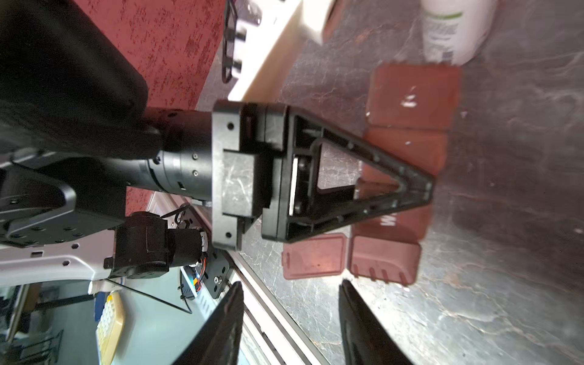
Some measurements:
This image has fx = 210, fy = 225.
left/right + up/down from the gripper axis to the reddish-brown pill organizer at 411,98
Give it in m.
0.06 metres right; 0.07 metres up.
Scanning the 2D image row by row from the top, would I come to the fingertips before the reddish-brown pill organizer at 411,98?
No.
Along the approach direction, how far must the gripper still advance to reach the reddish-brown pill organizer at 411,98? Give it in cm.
5 centimetres.
